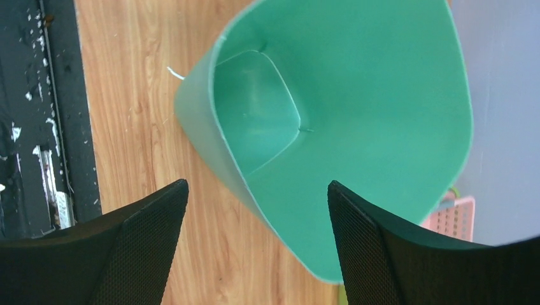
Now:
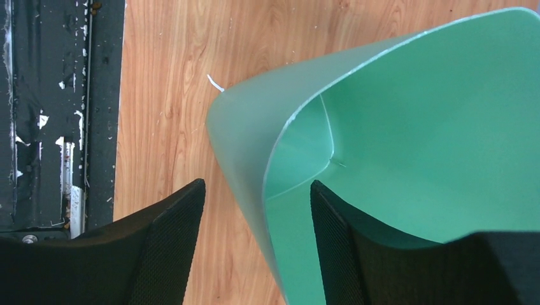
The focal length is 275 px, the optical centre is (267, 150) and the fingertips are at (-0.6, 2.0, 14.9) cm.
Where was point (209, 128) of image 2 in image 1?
[178, 116]
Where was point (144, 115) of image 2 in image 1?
[114, 114]
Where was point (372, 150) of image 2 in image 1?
[331, 108]
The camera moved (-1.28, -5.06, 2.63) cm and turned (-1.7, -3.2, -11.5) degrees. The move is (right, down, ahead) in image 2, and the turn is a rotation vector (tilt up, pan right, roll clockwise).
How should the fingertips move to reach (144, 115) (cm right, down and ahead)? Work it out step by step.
Same point in image 1: (114, 114)
Lens distortion: small
Without the rotation = (114, 114) rotated by (1.7, 3.2, 11.5) degrees = (143, 79)
Parallax in y = 79 − 115 = -36 px
Pixels from centre = 79 − 150 = -71 px
Depth = (focal length × move down − pixels from centre × move ahead) ÷ parallax = (275 × (-5.06) − (-71) × 2.63) ÷ (-36) = (-1391.5 − (-186.73)) ÷ (-36) = -1204.77 ÷ (-36) = 33.5 cm
Right of the camera = (x − centre x) × depth ÷ focal length = (144 − 267) × 33.5 ÷ 275 = -15.0 cm
Down from the camera = (y − centre y) × depth ÷ focal length = (115 − 150) × 33.5 ÷ 275 = -4.3 cm
Offset = (right, down, depth) − fingertips = (-15.0, -4.3, 33.5) − (-0.6, 2.0, 14.9) = (-14.4, -6.3, 18.6) cm
Between the fingers? no
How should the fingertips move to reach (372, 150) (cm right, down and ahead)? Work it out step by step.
Same point in image 1: (331, 108)
Lens distortion: small
Without the rotation = (331, 108) rotated by (1.7, 3.2, 11.5) degrees = (356, 114)
Parallax in y = 114 − 150 = -36 px
Pixels from centre = 114 − 150 = -36 px
Depth = (focal length × move down − pixels from centre × move ahead) ÷ parallax = (275 × (-5.06) − (-36) × 2.63) ÷ (-36) = (-1391.5 − (-94.68)) ÷ (-36) = -1296.82 ÷ (-36) = 36.0 cm
Right of the camera = (x − centre x) × depth ÷ focal length = (372 − 267) × 36.0 ÷ 275 = 13.7 cm
Down from the camera = (y − centre y) × depth ÷ focal length = (150 − 150) × 36.0 ÷ 275 = 0.0 cm
Offset = (right, down, depth) − fingertips = (13.7, 0.0, 36.0) − (-0.6, 2.0, 14.9) = (14.3, -2.0, 21.1) cm
Between the fingers? no
